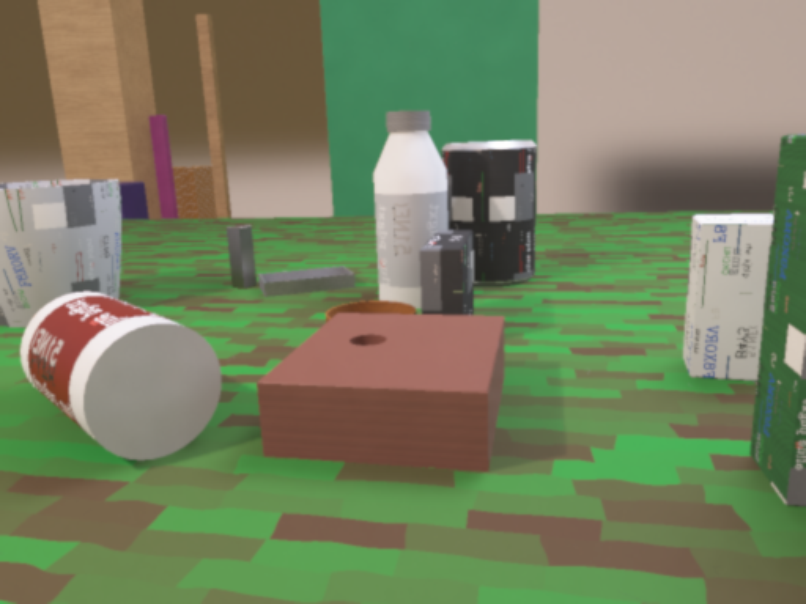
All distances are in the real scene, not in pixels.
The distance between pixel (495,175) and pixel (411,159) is 0.081 metres.
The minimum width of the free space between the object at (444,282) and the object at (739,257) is 0.114 metres.
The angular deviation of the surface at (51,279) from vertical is 9 deg.
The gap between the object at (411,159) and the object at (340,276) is 0.042 metres.
